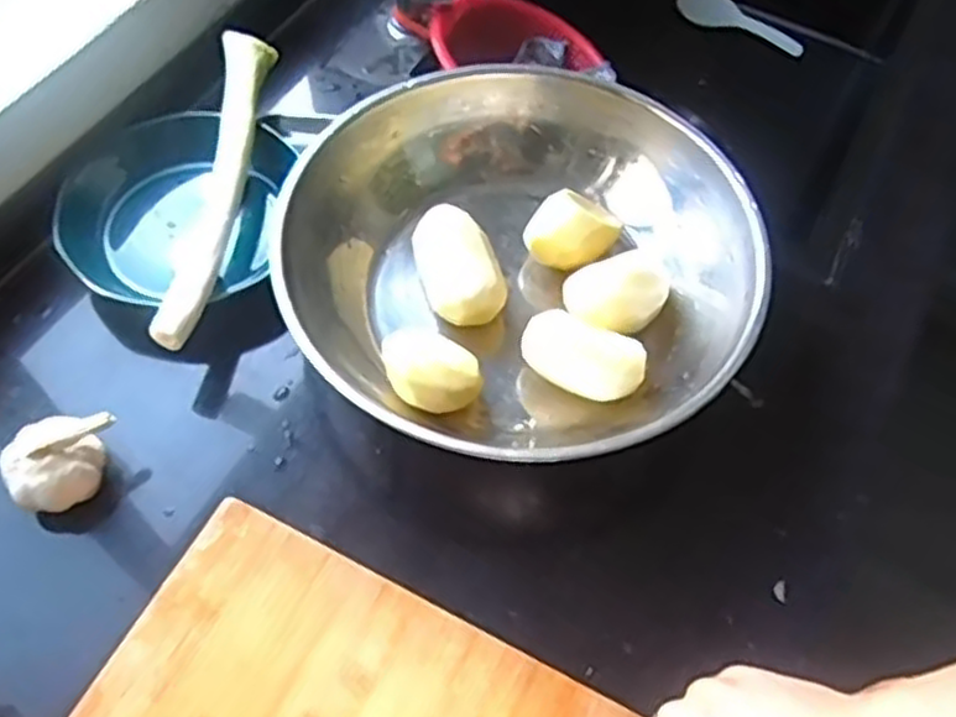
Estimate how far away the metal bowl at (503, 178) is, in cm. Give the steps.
Opposite edges: (271, 264), (772, 264)
Physical size: about 33.6 cm
Apparent size = 772 - 271 = 501 px
Focal length: about 870 px
Distance = focal length * physical size / apparent size = 870 * 33.6 / 501 = 58.3 cm
